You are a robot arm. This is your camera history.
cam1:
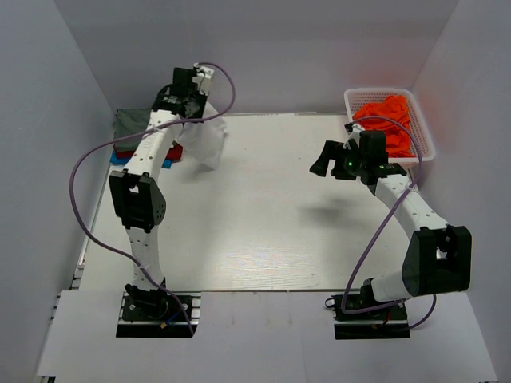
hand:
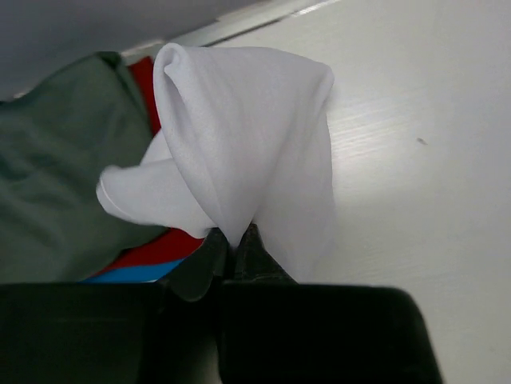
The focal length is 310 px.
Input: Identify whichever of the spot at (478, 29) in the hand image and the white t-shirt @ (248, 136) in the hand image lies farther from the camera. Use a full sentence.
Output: Of the spot at (478, 29) in the hand image and the white t-shirt @ (248, 136) in the hand image, the one sitting further away is the spot at (478, 29) in the hand image.
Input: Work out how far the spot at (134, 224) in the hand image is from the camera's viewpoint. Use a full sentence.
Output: The depth of the spot at (134, 224) in the hand image is 30.5 centimetres.
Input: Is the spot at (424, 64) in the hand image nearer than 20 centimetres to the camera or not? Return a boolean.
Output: False
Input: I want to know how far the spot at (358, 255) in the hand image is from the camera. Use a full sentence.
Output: The spot at (358, 255) in the hand image is at a depth of 33.7 centimetres.
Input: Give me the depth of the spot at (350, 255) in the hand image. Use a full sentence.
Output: The camera is separated from the spot at (350, 255) in the hand image by 33.8 centimetres.
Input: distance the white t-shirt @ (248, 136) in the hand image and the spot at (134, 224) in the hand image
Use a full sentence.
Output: The vector from the white t-shirt @ (248, 136) in the hand image to the spot at (134, 224) in the hand image has a length of 20.5 centimetres.
